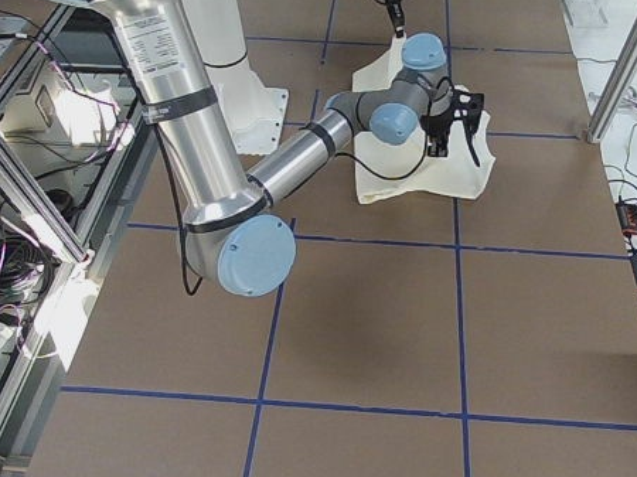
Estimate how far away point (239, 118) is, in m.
1.410
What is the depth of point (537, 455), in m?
0.962
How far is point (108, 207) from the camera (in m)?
2.279
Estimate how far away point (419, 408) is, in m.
1.011
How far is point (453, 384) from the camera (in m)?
1.039
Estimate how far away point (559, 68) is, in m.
1.628
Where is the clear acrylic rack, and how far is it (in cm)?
(588, 6), 197.6 cm
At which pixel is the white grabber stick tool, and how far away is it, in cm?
(632, 95), 167.7 cm
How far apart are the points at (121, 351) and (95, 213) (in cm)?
135.3
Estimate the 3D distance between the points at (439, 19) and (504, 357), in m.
1.249
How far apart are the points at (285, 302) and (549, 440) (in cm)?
59.9
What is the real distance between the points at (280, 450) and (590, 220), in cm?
89.7
